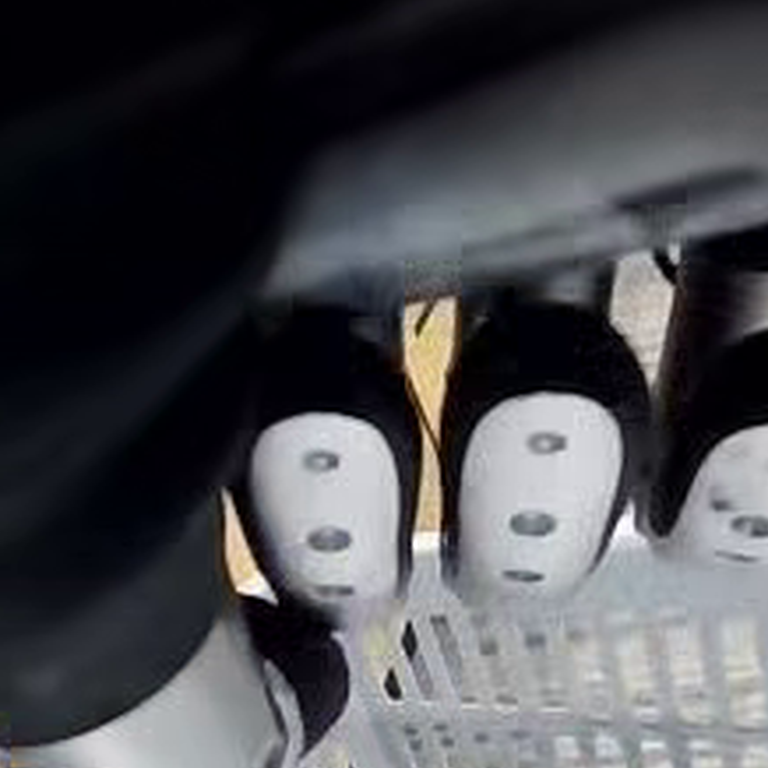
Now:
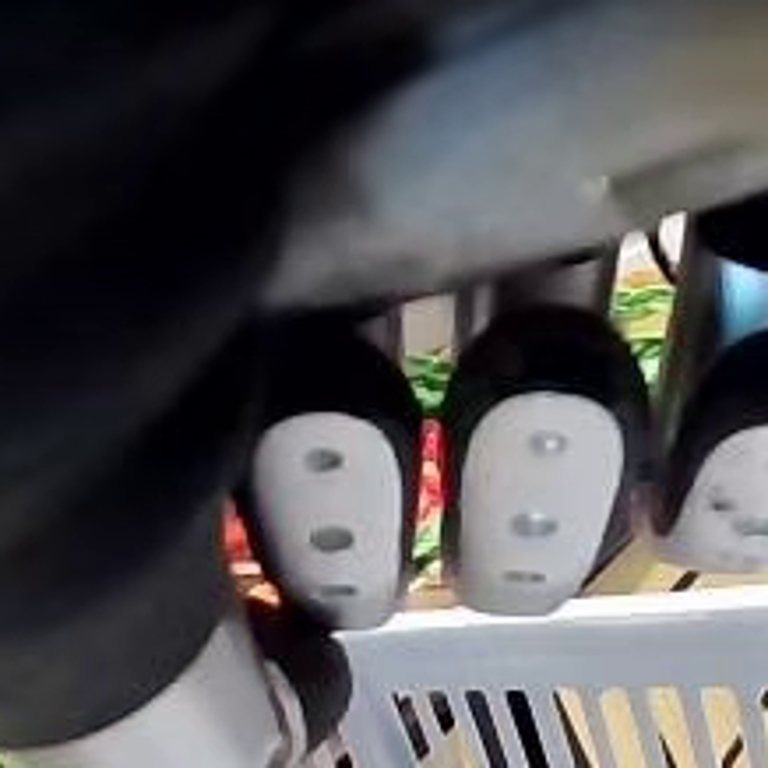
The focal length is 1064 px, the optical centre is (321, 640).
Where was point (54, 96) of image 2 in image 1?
on the gripper
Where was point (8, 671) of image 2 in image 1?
on the gripper
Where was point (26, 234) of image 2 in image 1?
on the gripper
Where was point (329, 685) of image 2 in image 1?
on the gripper
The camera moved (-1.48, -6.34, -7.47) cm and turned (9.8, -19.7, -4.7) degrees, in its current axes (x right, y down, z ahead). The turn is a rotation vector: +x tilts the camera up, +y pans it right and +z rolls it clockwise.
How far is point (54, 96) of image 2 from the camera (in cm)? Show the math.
Match in image 1: it moves with the camera, so can't triangulate
Depth by eye ≈ 5.0 cm
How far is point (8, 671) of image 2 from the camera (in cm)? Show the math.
Match in image 1: it moves with the camera, so can't triangulate
Depth by eye ≈ 7.7 cm
